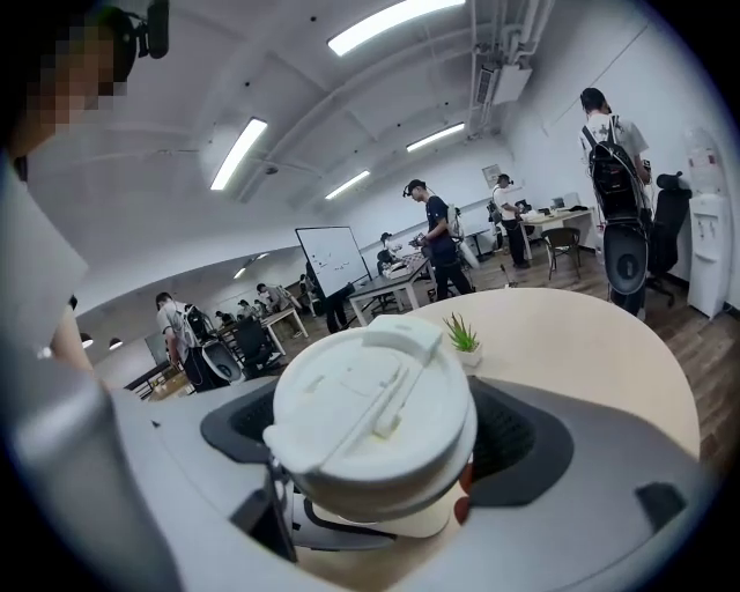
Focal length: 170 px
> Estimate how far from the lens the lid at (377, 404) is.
Around 6 cm
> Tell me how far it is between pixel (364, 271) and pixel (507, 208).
Around 270 cm
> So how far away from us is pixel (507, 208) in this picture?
Around 239 cm
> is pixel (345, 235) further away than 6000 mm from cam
No
